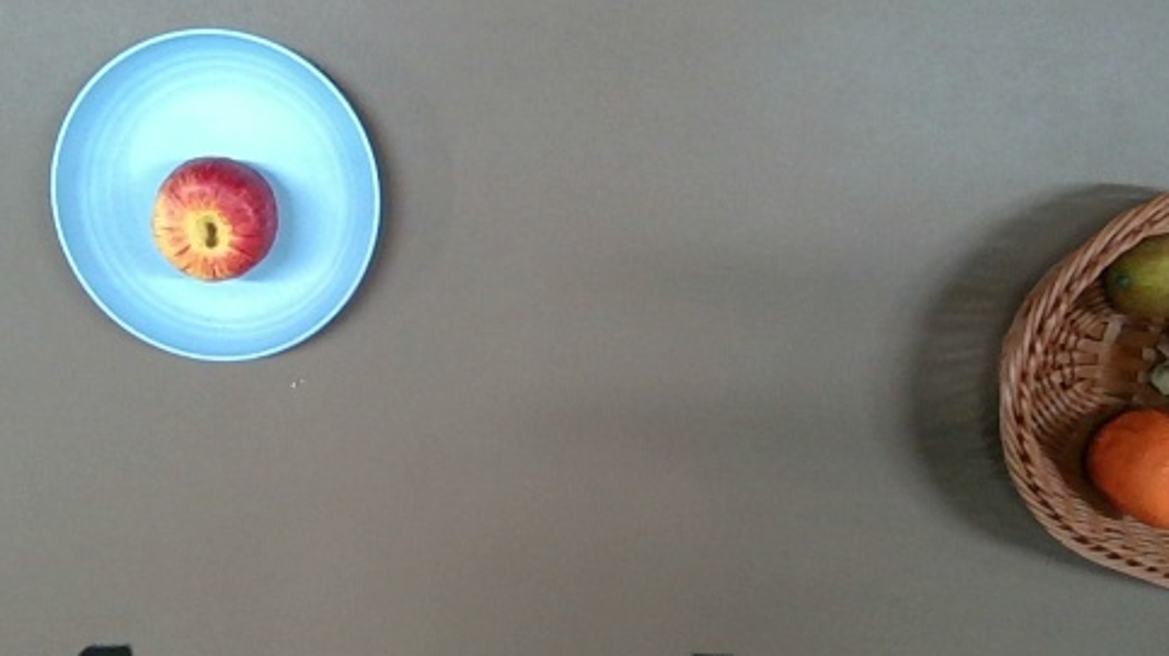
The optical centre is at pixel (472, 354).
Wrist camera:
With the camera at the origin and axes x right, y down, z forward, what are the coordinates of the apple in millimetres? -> -145, -81, 525
